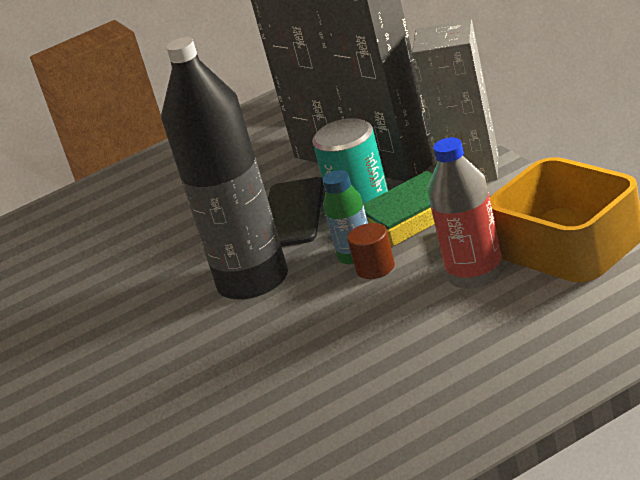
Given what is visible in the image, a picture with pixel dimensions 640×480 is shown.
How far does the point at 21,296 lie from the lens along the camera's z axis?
6.313 ft

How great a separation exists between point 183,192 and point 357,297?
403 mm

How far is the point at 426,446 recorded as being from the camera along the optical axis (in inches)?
59.00

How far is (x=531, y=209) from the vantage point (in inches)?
69.99

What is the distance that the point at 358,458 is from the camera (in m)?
1.507

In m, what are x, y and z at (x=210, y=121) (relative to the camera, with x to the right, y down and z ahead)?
(-0.119, -0.129, 1.679)

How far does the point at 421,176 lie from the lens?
1.880 metres

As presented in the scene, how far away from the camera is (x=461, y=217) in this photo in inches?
65.32

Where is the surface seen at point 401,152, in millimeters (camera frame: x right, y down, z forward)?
(101, -108, 1914)

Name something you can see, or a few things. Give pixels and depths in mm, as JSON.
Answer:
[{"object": "bottle", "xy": [221, 177], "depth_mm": 1713}]

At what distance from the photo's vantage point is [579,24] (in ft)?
14.159

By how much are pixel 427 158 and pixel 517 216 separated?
0.291m

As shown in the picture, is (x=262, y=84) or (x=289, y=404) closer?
(x=289, y=404)

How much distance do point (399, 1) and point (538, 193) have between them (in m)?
0.288

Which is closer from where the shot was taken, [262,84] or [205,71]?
[205,71]

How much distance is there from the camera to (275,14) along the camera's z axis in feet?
6.325

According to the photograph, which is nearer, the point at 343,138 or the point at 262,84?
the point at 343,138

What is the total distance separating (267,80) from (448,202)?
2.881m
